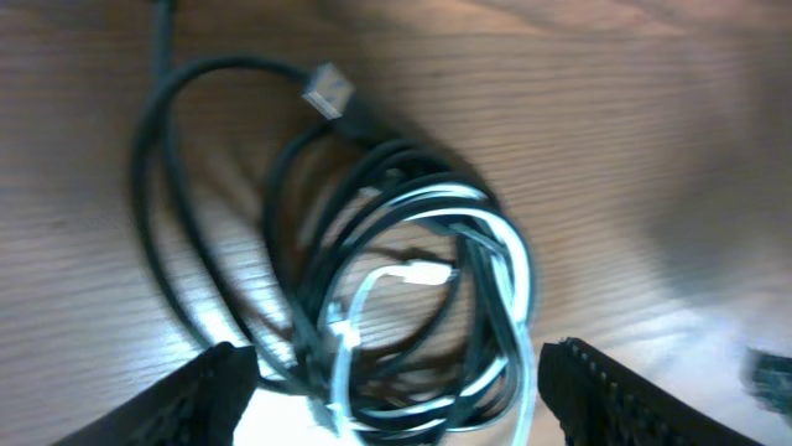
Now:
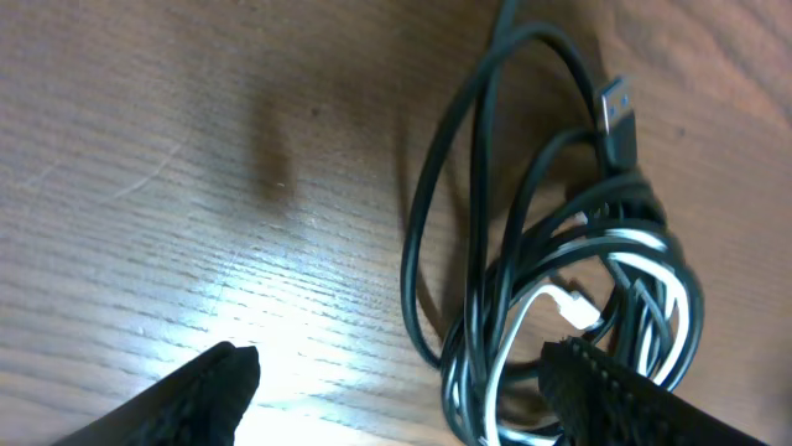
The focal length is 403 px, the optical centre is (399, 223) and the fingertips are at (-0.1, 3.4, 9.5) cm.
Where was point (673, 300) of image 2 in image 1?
[496, 227]
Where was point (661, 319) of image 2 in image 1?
[496, 245]
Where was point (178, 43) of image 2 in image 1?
out of view
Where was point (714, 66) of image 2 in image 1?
[431, 6]
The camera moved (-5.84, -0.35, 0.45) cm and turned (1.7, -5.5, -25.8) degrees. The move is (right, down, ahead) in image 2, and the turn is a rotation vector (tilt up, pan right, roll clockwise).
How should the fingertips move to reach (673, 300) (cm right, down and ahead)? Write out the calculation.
Same point in image 1: (496, 227)
Lens distortion: small
With the camera's turn undone = (496, 227) rotated by (-1.7, 5.5, 25.8) degrees = (522, 291)
Shift in x = 522 − 673 = -151 px
Pixels from centre = 522 − 399 = 123 px
Depth = (focal length × move right − pixels from centre × move ahead) / shift = (403 × (-5.84) − 123 × 0.45) / (-151) = (-2353.52 − 55.35) / (-151) = -2408.87 / (-151) = 16.0 cm
Right of the camera = (x − centre x) × depth / focal length = (673 − 399) × 16.0 / 403 = 10.9 cm
Down from the camera = (y − centre y) × depth / focal length = (300 − 223) × 16.0 / 403 = 3.1 cm
From the fingertips = (right, down, depth) − fingertips = (10.9, 3.1, 16.0) − (-0.1, 3.4, 9.5) = (11.0, -0.3, 6.5) cm
Would the fingertips close on that exact spot? no
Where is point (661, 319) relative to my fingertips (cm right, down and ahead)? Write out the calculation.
Same point in image 1: (496, 245)
Lens distortion: small
With the camera's turn undone = (496, 245) rotated by (-1.7, 5.5, 25.8) degrees = (514, 307)
Shift in x = 514 − 661 = -147 px
Pixels from centre = 514 − 399 = 115 px
Depth = (focal length × move right − pixels from centre × move ahead) / shift = (403 × (-5.84) − 115 × 0.45) / (-147) = (-2353.52 − 51.75) / (-147) = -2405.27 / (-147) = 16.4 cm
Right of the camera = (x − centre x) × depth / focal length = (661 − 399) × 16.4 / 403 = 10.7 cm
Down from the camera = (y − centre y) × depth / focal length = (319 − 223) × 16.4 / 403 = 3.9 cm
From the fingertips = (right, down, depth) − fingertips = (10.7, 3.9, 16.4) − (-0.1, 3.4, 9.5) = (10.8, 0.5, 6.9) cm
Would the fingertips close on that exact spot? no
